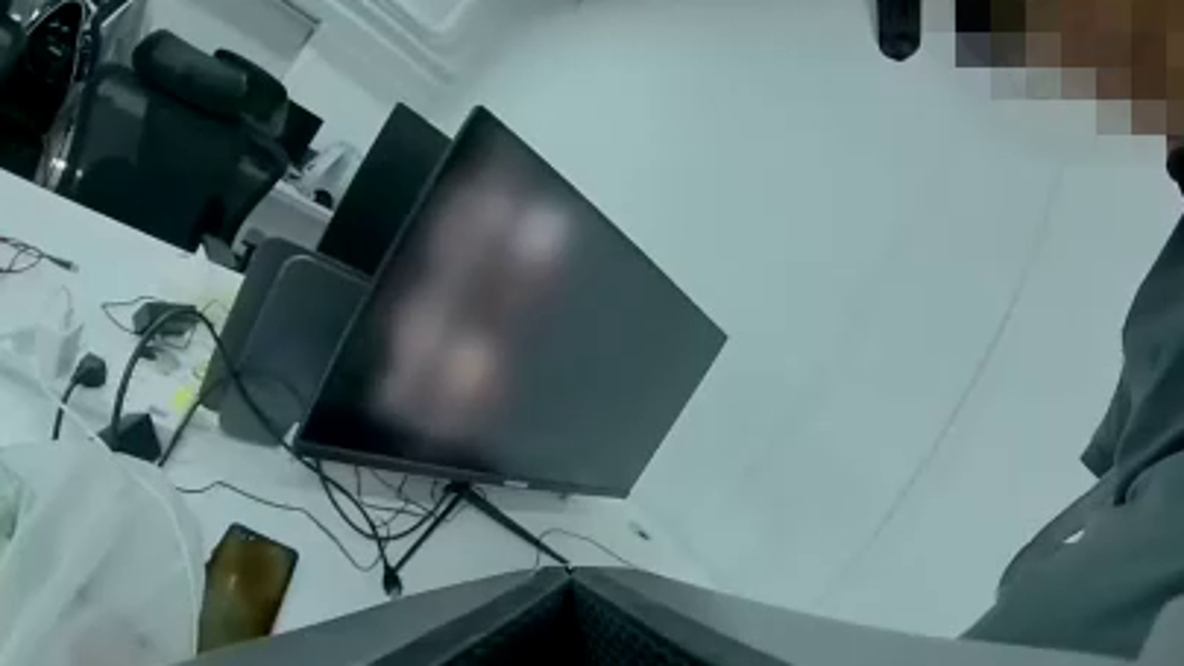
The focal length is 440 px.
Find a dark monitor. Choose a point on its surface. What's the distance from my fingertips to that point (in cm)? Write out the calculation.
Where the fingertips would meet: at (587, 555), depth ~ 11.0 cm
Dark monitor: at (511, 309), depth ~ 46.4 cm
Ahead = object depth - fingertip depth = 46.4 - 11.0 = 35.4 cm
Right of the fingertips ~ -5.6 cm
Down from the fingertips ~ -9.8 cm
Distance = sqrt(ahead**2 + right**2 + down**2) = sqrt(35.4**2 + (-5.6)**2 + (-9.8)**2) = 37.2 cm
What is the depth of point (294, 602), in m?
0.35
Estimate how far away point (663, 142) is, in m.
1.54
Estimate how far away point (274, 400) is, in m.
0.47
